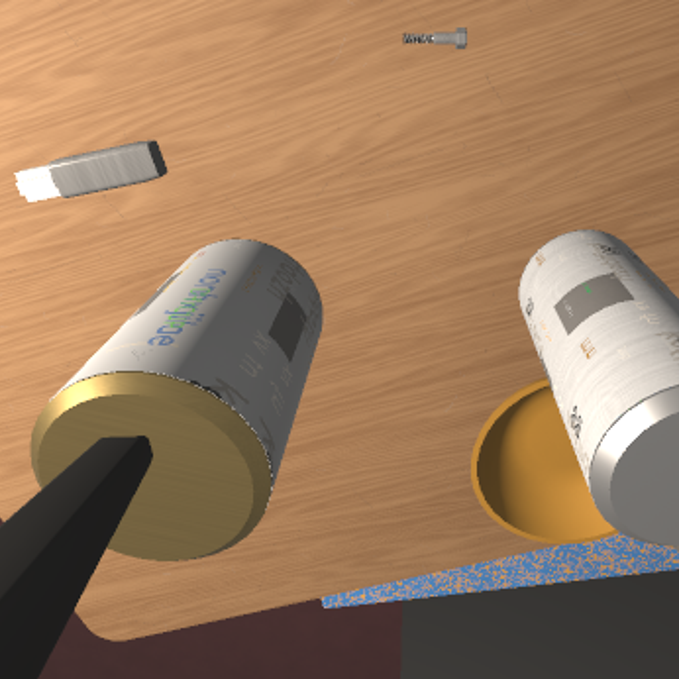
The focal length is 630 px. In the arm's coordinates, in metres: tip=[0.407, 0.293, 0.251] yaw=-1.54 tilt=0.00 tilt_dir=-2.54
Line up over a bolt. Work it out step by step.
Bolt: pixel (440, 38)
Where the gripper would land: (442, 171)
Gap right in the image ≈ -0.001 m
Gap up in the image ≈ 0.048 m
Image right, in the arm's axes = (cos(yaw), sin(yaw)) = (cos(-1.54), sin(-1.54)) = (0.031, -1.000)
Image up, in the arm's axes = (-sin(yaw), cos(yaw)) = (1.000, 0.031)
Move = gap right × image right + gap up × image up = -0.001 × (0.031, -1.000) + 0.048 × (1.000, 0.031) = (0.048, 0.002) m
New position = tip + move = (0.407, 0.293) + (0.048, 0.002) = (0.455, 0.295) m
Length of the move = √(0.048² + 0.002²) = 0.048 m
Already lined up (within 0.02 m)? 0.048 ≥ 0.02, so no
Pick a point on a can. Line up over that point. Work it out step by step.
Can: pixel (652, 397)
Where the gripper would land: (442, 171)
Gap right in the image ≈ 0.046 m
Gap up in the image ≈ -0.028 m
Image right, in the arm's axes = (cos(yaw), sin(yaw)) = (cos(-1.54), sin(-1.54)) = (0.031, -1.000)
Image up, in the arm's axes = (-sin(yaw), cos(yaw)) = (1.000, 0.031)
Move = gap right × image right + gap up × image up = 0.046 × (0.031, -1.000) + (-0.028) × (1.000, 0.031) = (-0.027, -0.047) m
New position = tip + move = (0.407, 0.293) + (-0.027, -0.047) = (0.380, 0.246) m
Length of the move = √((-0.027)² + (-0.047)²) = 0.054 m
Already lined up (within 0.02 m)? 0.054 ≥ 0.02, so no
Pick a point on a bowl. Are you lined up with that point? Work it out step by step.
Bowl: pixel (534, 471)
Where the gripper would land: (442, 171)
Gap right in the image ≈ 0.046 m
Gap up in the image ≈ -0.150 m
Image right, in the arm's axes = (cos(yaw), sin(yaw)) = (cos(-1.54), sin(-1.54)) = (0.031, -1.000)
Image up, in the arm's axes = (-sin(yaw), cos(yaw)) = (1.000, 0.031)
Move = gap right × image right + gap up × image up = 0.046 × (0.031, -1.000) + (-0.150) × (1.000, 0.031) = (-0.149, -0.051) m
New position = tip + move = (0.407, 0.293) + (-0.149, -0.051) = (0.258, 0.242) m
Length of the move = √((-0.149)² + (-0.051)²) = 0.157 m
Lined up (within 0.02 m)? 0.157 ≥ 0.02, so no
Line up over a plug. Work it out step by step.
Plug: pixel (93, 171)
Where the gripper would land: (442, 171)
Gap right in the image ≈ -0.135 m
Gap up in the image ≈ 0.004 m
Image right, in the arm's axes = (cos(yaw), sin(yaw)) = (cos(-1.54), sin(-1.54)) = (0.031, -1.000)
Image up, in the arm's axes = (-sin(yaw), cos(yaw)) = (1.000, 0.031)
Move = gap right × image right + gap up × image up = -0.135 × (0.031, -1.000) + 0.004 × (1.000, 0.031) = (0.000, 0.135) m
New position = tip + move = (0.407, 0.293) + (0.000, 0.135) = (0.407, 0.428) m
Length of the move = √(0.000² + 0.135²) = 0.135 m
Already lined up (within 0.02 m)? 0.135 ≥ 0.02, so no
